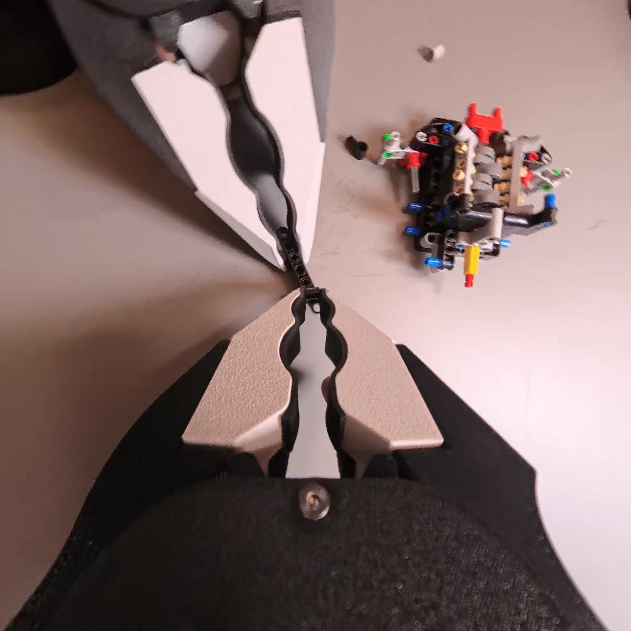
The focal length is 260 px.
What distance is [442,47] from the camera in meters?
0.184

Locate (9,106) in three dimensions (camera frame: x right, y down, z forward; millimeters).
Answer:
(-186, -127, 161)

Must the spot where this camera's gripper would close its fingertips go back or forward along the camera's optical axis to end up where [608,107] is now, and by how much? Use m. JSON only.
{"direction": "forward", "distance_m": 0.048}

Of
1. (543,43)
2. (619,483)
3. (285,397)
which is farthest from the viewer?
(543,43)

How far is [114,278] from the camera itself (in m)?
0.160

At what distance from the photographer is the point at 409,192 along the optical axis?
0.596 feet

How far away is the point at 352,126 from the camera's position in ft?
0.595

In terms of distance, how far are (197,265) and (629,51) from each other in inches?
14.36

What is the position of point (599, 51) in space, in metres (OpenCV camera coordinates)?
(0.219, -0.203, 0.204)

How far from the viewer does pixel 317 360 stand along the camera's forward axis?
168 millimetres

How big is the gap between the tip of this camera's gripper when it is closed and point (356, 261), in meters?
0.041

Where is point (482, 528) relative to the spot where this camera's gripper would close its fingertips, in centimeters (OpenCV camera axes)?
(2.9, 5.2, -10.6)

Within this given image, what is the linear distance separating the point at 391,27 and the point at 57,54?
0.216m

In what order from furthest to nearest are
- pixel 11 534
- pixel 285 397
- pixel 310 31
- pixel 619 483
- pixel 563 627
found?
pixel 619 483, pixel 11 534, pixel 310 31, pixel 285 397, pixel 563 627

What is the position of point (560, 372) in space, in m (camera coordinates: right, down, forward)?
(0.168, 0.039, 0.182)

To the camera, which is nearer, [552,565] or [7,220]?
[552,565]

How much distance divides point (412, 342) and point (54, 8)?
0.206 meters

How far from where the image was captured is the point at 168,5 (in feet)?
0.281

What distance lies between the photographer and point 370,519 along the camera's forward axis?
0.155ft

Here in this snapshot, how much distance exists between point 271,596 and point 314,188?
14.2 cm

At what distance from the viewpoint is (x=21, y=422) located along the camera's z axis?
150mm

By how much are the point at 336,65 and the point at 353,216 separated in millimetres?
108

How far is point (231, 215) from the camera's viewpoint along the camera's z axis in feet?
0.427

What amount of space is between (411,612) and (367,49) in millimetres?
275

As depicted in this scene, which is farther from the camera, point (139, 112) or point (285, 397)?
point (139, 112)

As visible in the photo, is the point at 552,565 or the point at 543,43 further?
the point at 543,43

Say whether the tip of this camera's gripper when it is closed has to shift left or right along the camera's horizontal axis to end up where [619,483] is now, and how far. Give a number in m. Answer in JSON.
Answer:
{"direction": "right", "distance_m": 0.205}
